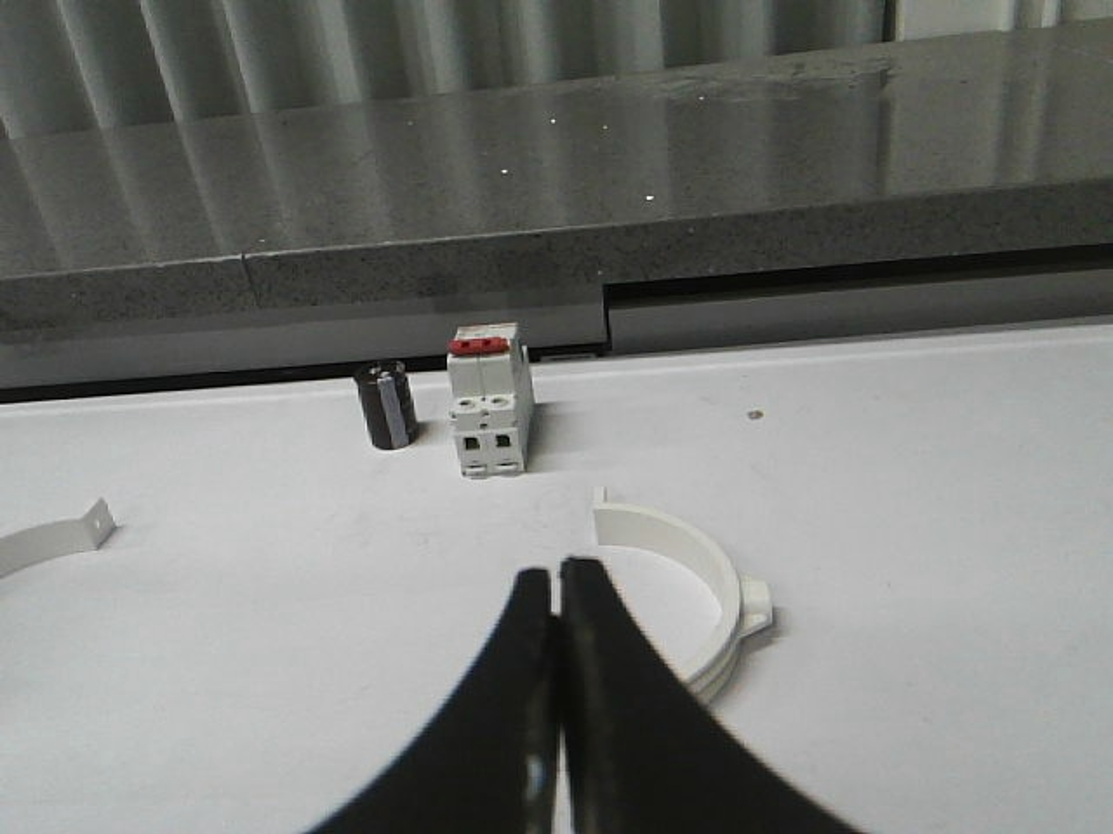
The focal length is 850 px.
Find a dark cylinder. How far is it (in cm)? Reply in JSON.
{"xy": [385, 386], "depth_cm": 48.8}
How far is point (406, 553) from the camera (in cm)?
41.9
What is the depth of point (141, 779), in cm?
32.0
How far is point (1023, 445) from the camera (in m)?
0.44
